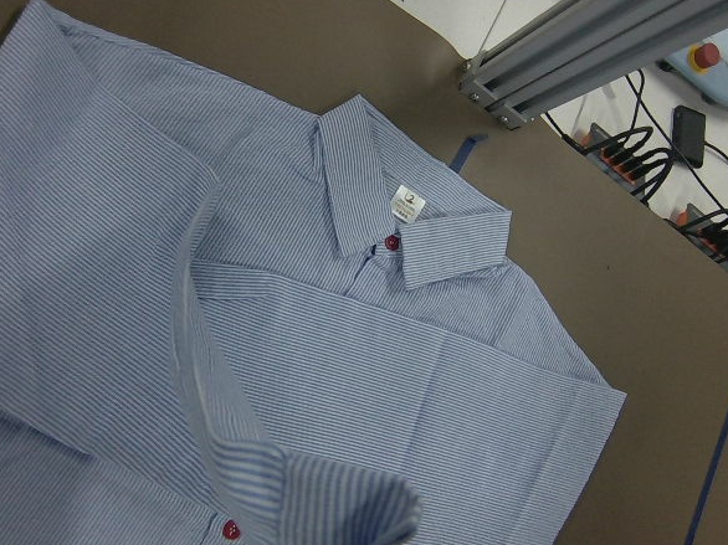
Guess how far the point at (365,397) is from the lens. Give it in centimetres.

Estimated at 43.9 cm.

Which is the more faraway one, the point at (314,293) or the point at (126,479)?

The point at (314,293) sits farther back.

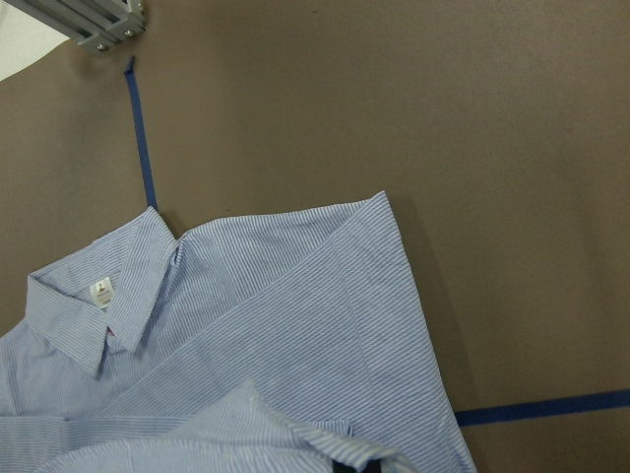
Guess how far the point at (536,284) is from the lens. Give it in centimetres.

Estimated at 29.5 cm.

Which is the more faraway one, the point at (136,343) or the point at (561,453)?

The point at (136,343) sits farther back.

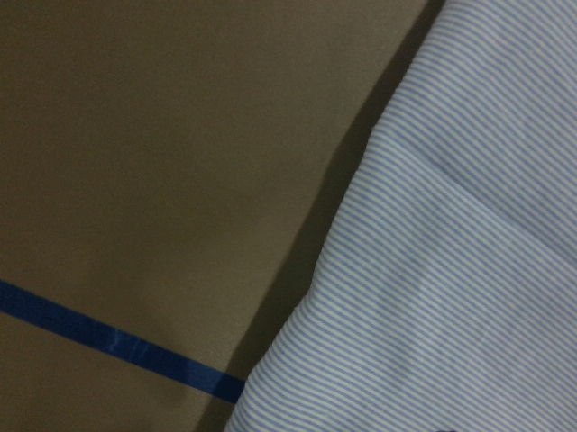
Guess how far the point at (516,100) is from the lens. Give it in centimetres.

Estimated at 15.2 cm.

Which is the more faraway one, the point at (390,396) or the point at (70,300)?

The point at (390,396) sits farther back.

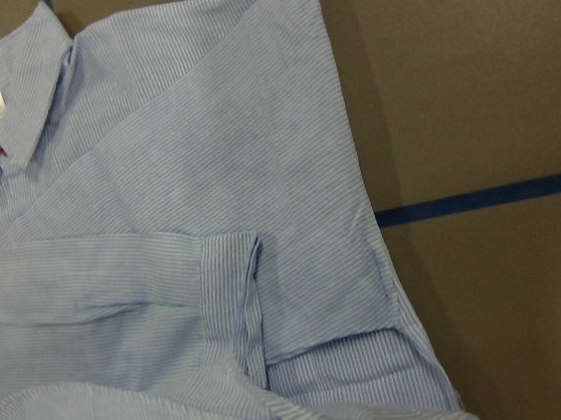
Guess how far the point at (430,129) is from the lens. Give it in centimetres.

Estimated at 26.3 cm.

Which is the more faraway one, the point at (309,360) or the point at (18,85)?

The point at (18,85) sits farther back.

